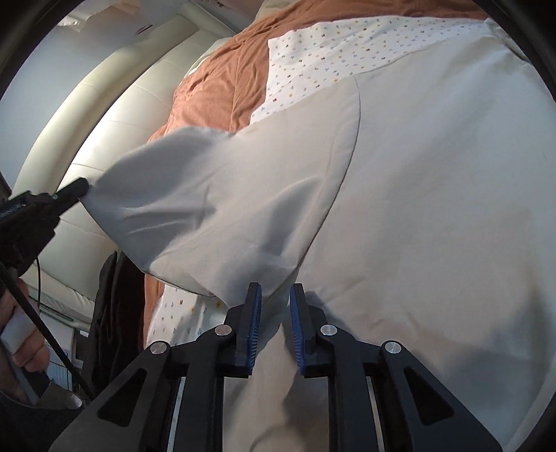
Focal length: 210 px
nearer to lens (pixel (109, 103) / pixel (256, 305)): pixel (256, 305)
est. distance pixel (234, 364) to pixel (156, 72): 1223 mm
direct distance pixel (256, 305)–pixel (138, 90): 1111 mm
